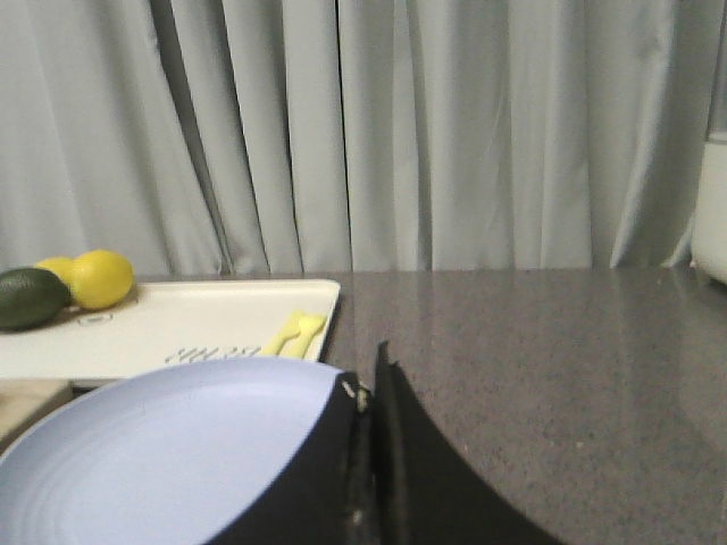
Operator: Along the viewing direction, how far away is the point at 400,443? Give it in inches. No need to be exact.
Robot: about 3 in
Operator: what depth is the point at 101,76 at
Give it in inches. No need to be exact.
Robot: about 29 in
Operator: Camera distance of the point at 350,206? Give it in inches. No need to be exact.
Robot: about 31 in
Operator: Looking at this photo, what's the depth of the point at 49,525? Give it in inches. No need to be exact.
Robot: about 12 in
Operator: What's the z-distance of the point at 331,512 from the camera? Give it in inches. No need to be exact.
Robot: about 3 in
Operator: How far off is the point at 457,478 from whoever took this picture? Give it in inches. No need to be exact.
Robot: about 3 in
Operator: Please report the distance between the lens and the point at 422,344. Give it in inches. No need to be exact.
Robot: about 21 in
